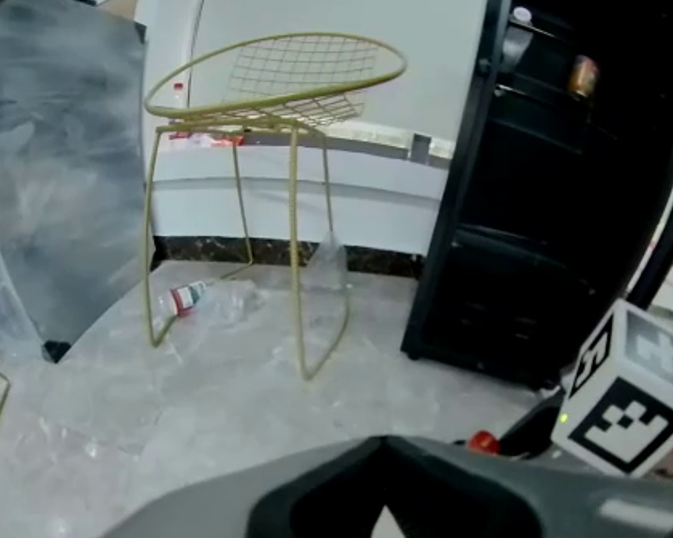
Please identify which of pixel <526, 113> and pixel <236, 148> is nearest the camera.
Pixel <526, 113>.
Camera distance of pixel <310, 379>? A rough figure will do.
About 434 mm.
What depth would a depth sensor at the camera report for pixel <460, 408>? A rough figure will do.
About 374 mm.
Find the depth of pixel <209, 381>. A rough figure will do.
About 415 mm.
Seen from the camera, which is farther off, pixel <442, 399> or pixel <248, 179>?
Pixel <248, 179>.
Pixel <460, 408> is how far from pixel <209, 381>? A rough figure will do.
About 486 mm.
